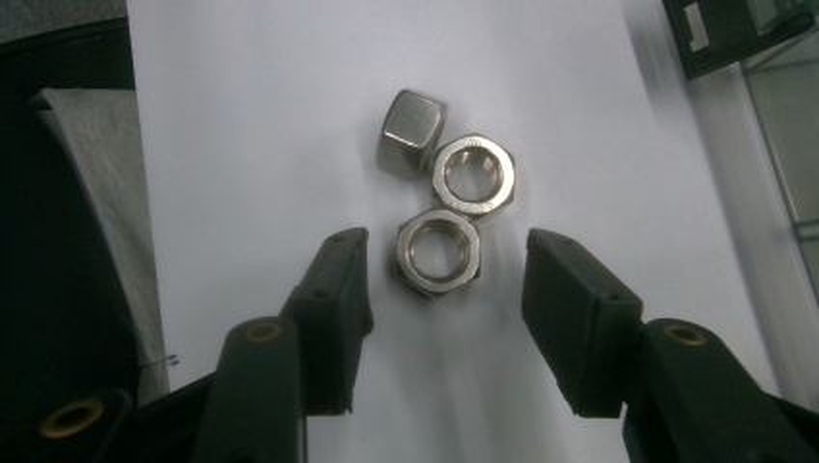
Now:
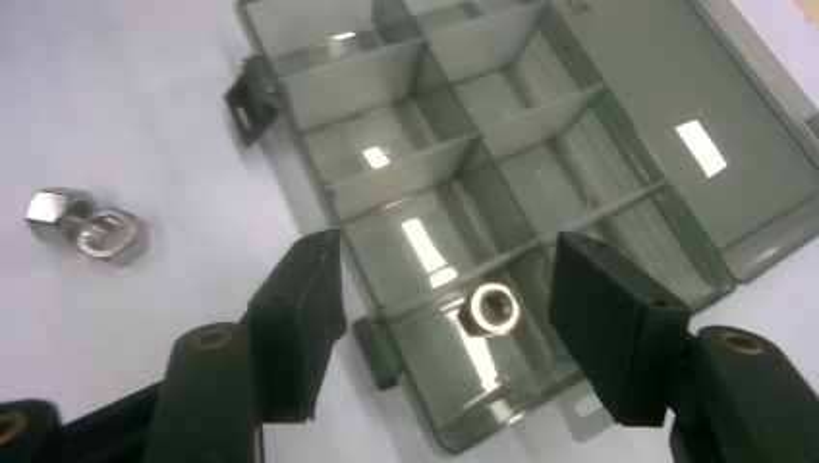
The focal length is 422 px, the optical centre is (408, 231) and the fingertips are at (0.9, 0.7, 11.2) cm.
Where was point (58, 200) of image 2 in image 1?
[434, 112]
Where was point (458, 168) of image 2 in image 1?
out of view
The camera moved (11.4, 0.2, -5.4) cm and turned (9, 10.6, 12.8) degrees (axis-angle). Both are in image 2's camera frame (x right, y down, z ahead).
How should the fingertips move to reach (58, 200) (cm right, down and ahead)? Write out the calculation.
Match in image 1: (434, 112)
Lens distortion: small
Corrected for the turn = (434, 112) rotated by (-9, -10.6, -12.8) degrees = (337, 186)
Parallax in x = 337 - 58 = 279 px
Pixels from centre = 337 - 408 = -71 px
Depth = (focal length * move right - pixels from centre * move ahead) / parallax = (422 * 11.4 - (-71) * (-5.4)) / 279 = (4810.8 - 383.4) / 279 = 4427.4 / 279 = 15.9 cm
Right of the camera ~ -13.4 cm
Down from the camera ~ -1.2 cm
Offset = (right, down, depth) - fingertips = (-13.4, -1.2, 15.9) - (0.9, 0.7, 11.2) = (-14.3, -1.9, 4.7) cm
Would the fingertips close on that exact spot? no
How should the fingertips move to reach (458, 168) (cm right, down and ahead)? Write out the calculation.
Match in image 1: out of view, so can't triangulate
Estimated depth ~ 19.1 cm
Right of the camera = (x - centre x) * depth / focal length = (458 - 408) * 19.1 / 422 = 2.3 cm
Down from the camera = (y - centre y) * depth / focal length = (168 - 231) * 19.1 / 422 = -2.9 cm
Offset = (right, down, depth) - fingertips = (2.3, -2.9, 19.1) - (0.9, 0.7, 11.2) = (1.4, -3.6, 7.9) cm
Would the fingertips close on that exact spot? no
